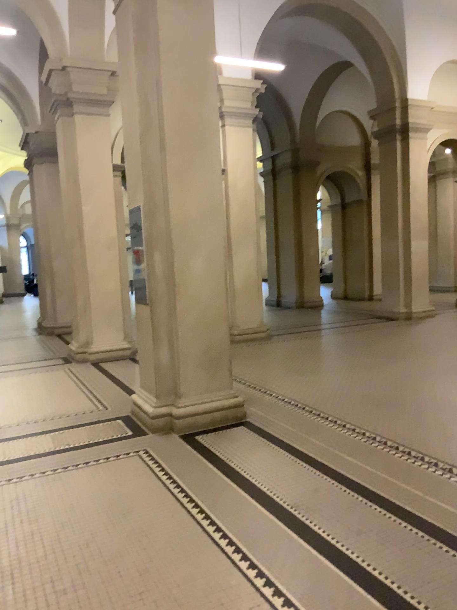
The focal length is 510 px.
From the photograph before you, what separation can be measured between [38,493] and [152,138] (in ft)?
9.80

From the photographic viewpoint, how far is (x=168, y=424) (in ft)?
15.0

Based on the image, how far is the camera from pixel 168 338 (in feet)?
15.5

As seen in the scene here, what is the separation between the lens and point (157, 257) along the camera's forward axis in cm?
466

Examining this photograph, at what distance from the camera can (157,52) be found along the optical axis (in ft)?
14.4

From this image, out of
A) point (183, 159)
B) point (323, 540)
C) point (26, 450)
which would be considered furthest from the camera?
point (183, 159)

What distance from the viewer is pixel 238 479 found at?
3484 mm

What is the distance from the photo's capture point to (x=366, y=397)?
4.95 metres

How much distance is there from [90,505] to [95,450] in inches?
36.8

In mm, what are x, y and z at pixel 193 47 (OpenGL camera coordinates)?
(-309, 2228, -4500)

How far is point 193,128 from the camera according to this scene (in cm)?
454

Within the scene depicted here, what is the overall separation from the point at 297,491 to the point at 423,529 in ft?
2.64

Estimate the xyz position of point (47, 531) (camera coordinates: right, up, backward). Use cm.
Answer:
(-103, -134, -291)

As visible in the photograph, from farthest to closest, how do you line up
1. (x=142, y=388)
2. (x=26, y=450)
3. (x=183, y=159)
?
(x=142, y=388) → (x=183, y=159) → (x=26, y=450)

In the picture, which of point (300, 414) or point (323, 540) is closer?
point (323, 540)

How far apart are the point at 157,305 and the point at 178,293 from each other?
25 cm

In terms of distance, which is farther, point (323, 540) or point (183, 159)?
point (183, 159)

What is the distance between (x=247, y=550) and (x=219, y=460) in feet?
3.99

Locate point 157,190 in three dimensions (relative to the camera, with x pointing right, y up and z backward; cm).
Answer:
(-63, 96, -452)

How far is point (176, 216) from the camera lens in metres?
4.57

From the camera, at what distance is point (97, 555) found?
8.66 ft

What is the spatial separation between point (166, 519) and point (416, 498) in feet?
4.97
